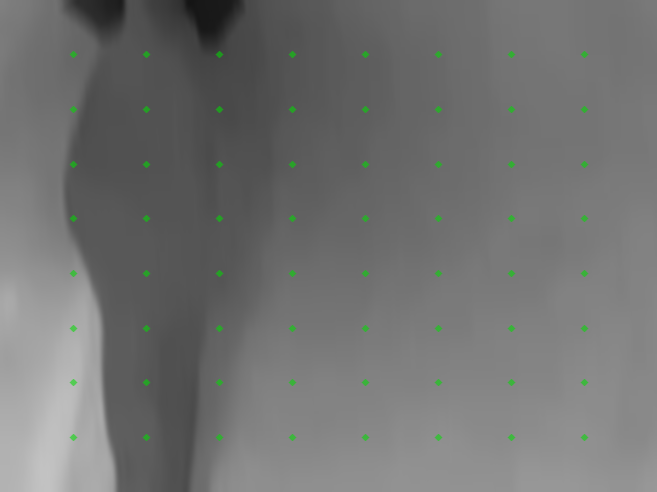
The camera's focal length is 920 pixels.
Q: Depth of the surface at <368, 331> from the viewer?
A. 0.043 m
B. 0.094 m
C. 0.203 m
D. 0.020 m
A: B.
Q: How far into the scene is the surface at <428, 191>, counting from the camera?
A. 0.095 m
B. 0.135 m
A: A.
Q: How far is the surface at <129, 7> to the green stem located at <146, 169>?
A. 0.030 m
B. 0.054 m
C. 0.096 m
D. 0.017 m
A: D.
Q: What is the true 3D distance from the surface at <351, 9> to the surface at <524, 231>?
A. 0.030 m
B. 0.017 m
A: A.
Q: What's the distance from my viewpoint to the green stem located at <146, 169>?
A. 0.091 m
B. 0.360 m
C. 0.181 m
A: A.
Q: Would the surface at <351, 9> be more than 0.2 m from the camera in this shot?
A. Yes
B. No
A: B.
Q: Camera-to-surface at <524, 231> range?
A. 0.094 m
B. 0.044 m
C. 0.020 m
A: A.
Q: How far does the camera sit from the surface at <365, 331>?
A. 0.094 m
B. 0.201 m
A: A.
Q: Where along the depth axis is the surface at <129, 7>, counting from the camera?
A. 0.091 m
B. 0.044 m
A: A.
